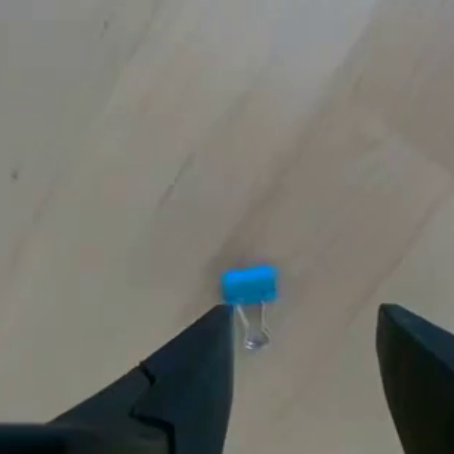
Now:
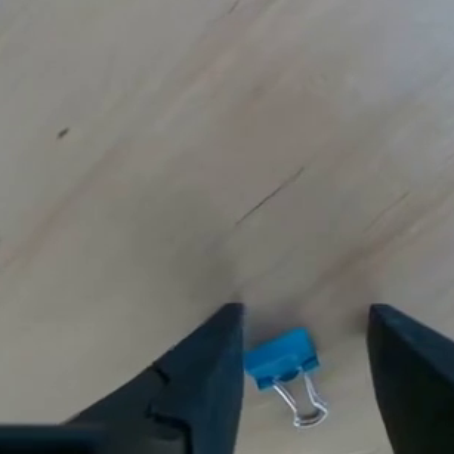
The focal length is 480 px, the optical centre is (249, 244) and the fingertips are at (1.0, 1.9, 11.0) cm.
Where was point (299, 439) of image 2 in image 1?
[251, 357]
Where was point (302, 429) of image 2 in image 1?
[253, 350]
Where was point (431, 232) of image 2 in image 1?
[299, 180]
